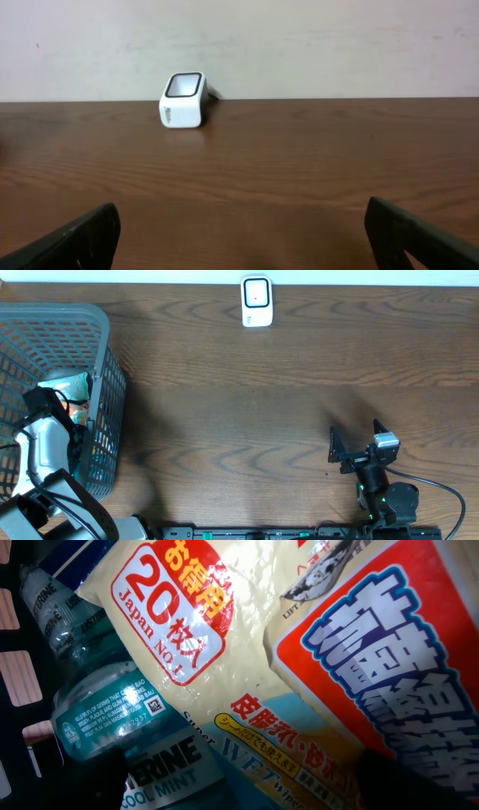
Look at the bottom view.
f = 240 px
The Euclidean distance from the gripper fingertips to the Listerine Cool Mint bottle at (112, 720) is 0.05 m.
